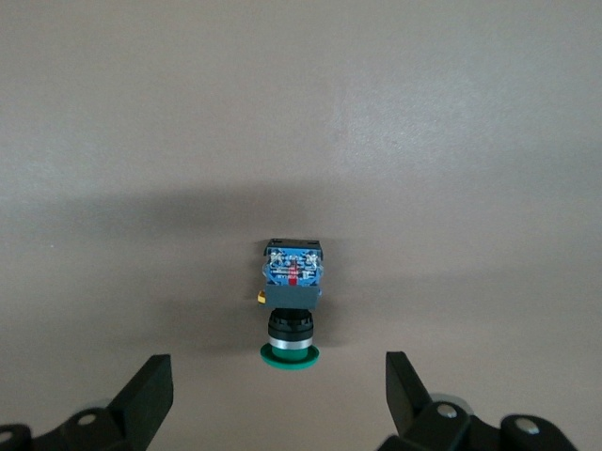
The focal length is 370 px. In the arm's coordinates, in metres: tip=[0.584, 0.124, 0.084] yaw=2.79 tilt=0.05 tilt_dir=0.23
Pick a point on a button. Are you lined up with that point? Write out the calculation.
Button: pixel (292, 287)
Spot straight below the gripper: (288, 312)
Gap right in the image: about 0.003 m
Gap up in the image: about 0.017 m
Image right, in the arm's axes = (cos(yaw), sin(yaw)) = (cos(2.79), sin(2.79)) = (-0.939, 0.344)
Image up, in the arm's axes = (-sin(yaw), cos(yaw)) = (-0.344, -0.939)
Move = gap right * image right + gap up * image up = 0.003 * (-0.939, 0.344) + 0.017 * (-0.344, -0.939) = (-0.009, -0.015) m
Goal = tip + move = (0.584, 0.124) + (-0.009, -0.015) = (0.575, 0.109) m
Length of the move = sqrt((-0.009)^2 + (-0.015)^2) = 0.017 m
Lined up (within 0.02 m)? 0.017 < 0.02, so yes
